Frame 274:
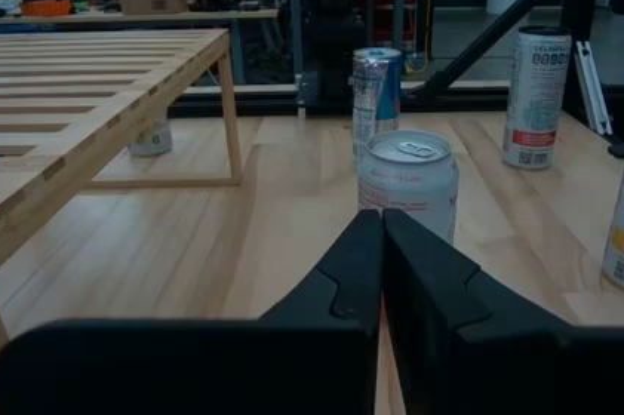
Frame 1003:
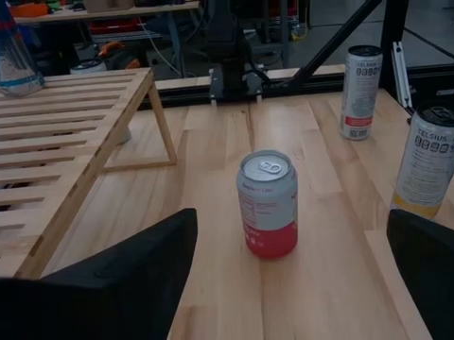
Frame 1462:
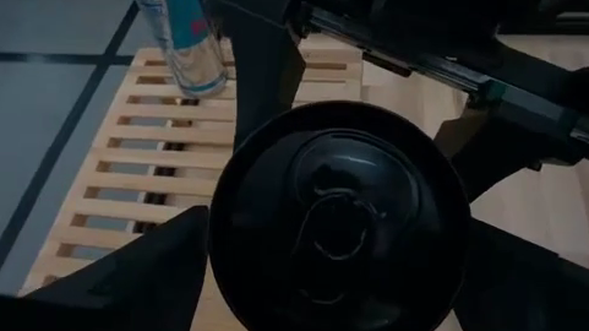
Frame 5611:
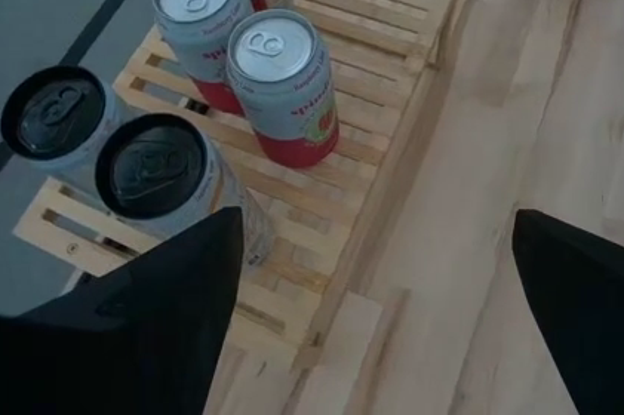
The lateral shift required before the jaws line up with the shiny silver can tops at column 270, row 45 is 56 millimeters to the left.
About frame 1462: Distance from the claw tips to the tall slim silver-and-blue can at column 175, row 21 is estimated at 270 millimeters.
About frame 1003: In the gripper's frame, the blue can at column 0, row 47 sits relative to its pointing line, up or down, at 73 millimeters up.
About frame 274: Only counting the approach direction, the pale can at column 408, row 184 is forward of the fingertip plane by 165 millimeters.
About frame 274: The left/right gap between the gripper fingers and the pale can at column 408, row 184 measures 27 millimeters to the right.
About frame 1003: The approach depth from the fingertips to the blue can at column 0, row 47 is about 293 millimeters.
